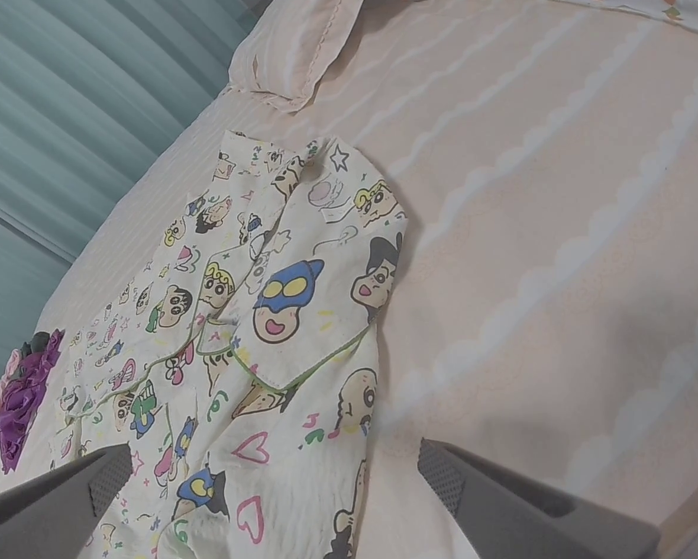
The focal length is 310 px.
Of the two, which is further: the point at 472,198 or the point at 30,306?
the point at 30,306

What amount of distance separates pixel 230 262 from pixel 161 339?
11.3 centimetres

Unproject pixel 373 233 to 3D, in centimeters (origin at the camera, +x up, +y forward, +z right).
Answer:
(2.8, 19.2, 1.5)

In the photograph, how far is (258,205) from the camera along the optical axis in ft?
0.951

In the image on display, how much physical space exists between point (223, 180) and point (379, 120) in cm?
20.9

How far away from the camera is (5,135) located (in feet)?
2.637

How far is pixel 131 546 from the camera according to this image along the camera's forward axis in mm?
153

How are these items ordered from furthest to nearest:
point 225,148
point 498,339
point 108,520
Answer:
1. point 225,148
2. point 108,520
3. point 498,339

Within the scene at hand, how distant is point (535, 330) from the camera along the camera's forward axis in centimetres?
14.4

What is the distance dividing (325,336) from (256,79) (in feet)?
2.086

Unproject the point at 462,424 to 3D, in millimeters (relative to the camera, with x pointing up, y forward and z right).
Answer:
(-67, 138, 57)

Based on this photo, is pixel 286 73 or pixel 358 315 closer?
pixel 358 315

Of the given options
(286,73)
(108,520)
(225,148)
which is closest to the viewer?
(108,520)

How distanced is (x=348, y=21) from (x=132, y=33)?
4.185 feet

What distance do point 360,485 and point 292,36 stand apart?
589mm

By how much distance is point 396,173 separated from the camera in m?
0.252

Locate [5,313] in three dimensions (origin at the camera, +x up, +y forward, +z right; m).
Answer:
(-0.193, 1.174, -2.207)

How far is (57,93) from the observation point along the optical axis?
876mm

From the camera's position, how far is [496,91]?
24.7 cm

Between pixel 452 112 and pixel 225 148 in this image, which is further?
pixel 225 148

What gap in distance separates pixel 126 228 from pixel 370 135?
2.464 ft

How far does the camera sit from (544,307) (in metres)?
0.147

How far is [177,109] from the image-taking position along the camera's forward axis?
4.034ft
